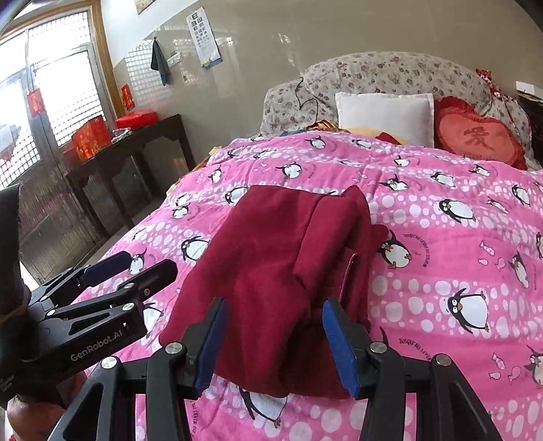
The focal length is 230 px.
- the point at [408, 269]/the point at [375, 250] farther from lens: point at [375, 250]
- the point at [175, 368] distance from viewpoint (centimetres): 6.1
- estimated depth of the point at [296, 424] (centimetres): 12.9
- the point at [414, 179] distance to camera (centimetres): 33.6
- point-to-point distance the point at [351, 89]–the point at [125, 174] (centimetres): 233.5
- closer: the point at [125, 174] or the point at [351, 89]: point at [351, 89]
